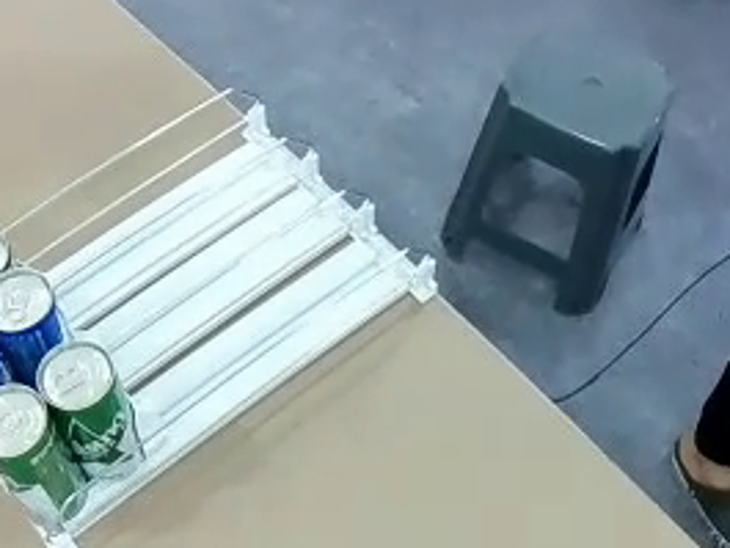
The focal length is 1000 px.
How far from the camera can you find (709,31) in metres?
2.368

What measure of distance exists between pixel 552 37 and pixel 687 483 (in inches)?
32.44

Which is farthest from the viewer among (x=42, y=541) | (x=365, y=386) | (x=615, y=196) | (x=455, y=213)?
(x=455, y=213)

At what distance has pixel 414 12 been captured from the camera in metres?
2.322

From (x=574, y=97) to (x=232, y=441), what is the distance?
106.7 centimetres

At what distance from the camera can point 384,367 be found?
0.793 metres

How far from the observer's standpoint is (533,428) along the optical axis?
2.518ft

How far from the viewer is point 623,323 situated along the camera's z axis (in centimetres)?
187.1

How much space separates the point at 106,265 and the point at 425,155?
1.324m

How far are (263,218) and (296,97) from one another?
1.334 m

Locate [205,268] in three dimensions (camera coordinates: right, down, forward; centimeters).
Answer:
(-13.5, -0.6, 83.4)

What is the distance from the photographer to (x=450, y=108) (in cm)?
216.0

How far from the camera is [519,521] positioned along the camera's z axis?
2.375ft

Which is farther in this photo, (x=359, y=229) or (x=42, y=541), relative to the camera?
(x=359, y=229)

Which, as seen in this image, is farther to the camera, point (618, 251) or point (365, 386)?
point (618, 251)

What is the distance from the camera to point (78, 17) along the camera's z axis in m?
1.015

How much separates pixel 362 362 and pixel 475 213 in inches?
41.89

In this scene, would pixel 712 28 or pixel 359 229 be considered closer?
pixel 359 229

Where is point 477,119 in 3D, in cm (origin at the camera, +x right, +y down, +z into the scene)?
(24.4, -34.1, 214.8)

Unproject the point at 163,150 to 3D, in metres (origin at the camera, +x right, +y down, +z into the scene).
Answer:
(-0.187, -0.119, 0.914)

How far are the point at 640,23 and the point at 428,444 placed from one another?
6.179 ft

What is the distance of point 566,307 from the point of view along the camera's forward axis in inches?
72.92

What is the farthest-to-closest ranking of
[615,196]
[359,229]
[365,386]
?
[615,196], [359,229], [365,386]
